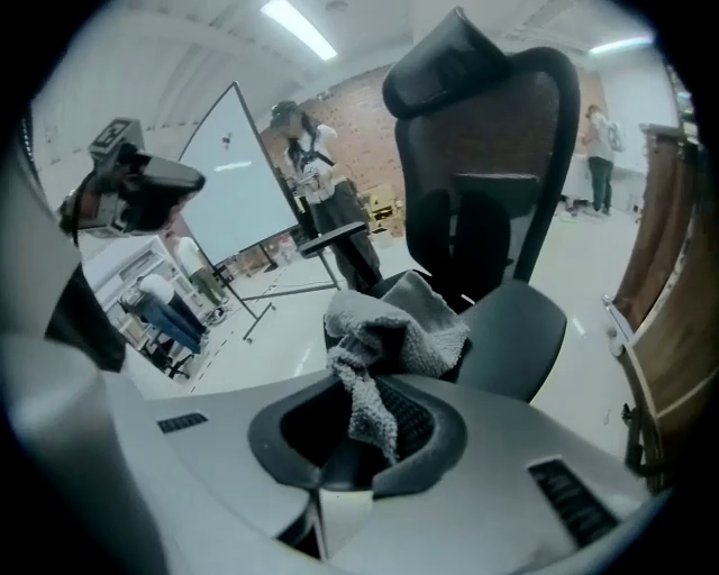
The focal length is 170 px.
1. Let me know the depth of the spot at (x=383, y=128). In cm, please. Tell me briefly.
The spot at (x=383, y=128) sits 182.7 cm from the camera.
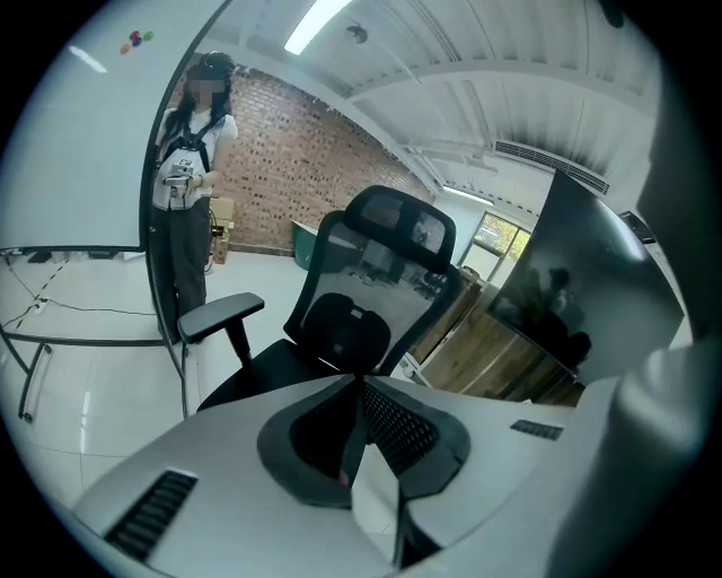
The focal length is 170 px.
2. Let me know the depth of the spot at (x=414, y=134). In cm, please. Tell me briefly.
The spot at (x=414, y=134) sits 217.0 cm from the camera.
